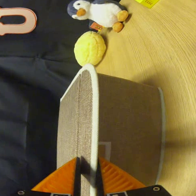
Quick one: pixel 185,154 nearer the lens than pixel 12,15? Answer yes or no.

yes

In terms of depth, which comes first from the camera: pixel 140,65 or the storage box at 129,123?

the storage box at 129,123

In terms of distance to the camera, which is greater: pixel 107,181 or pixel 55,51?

pixel 55,51

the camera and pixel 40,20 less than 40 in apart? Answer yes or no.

yes

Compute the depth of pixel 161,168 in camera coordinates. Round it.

8 in

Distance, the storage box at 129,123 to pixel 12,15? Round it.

37 in

